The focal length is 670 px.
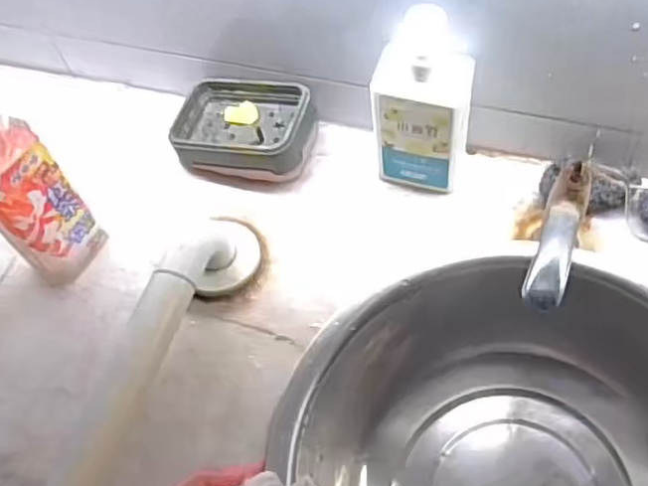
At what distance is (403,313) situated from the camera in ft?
1.74

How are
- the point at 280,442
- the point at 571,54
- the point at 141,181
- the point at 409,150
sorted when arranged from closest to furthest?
1. the point at 280,442
2. the point at 571,54
3. the point at 409,150
4. the point at 141,181

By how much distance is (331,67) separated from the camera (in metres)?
0.66

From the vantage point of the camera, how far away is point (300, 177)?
682mm

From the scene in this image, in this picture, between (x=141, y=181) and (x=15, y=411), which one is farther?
(x=141, y=181)

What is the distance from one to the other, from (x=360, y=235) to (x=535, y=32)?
0.24 m

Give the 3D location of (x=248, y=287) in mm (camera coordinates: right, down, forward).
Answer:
(-66, 41, 618)

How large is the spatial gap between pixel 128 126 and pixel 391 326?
36.0 centimetres

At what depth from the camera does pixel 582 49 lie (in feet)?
1.77

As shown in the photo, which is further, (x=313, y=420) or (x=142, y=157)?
(x=142, y=157)

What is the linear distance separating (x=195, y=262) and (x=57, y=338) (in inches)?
5.91

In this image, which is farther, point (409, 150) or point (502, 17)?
point (409, 150)

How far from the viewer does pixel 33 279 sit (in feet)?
2.10

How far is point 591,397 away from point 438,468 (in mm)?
151

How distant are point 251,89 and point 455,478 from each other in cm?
42.9

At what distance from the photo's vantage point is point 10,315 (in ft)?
2.04

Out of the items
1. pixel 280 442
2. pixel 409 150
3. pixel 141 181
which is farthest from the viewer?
pixel 141 181

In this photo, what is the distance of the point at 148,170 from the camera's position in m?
0.69

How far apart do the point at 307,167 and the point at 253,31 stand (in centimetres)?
13.8

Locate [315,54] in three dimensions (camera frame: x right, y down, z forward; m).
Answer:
(-0.006, -0.181, 0.655)

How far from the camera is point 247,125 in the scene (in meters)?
0.69

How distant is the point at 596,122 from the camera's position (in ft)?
1.91

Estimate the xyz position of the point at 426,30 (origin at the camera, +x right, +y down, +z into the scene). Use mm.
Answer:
(82, -168, 529)
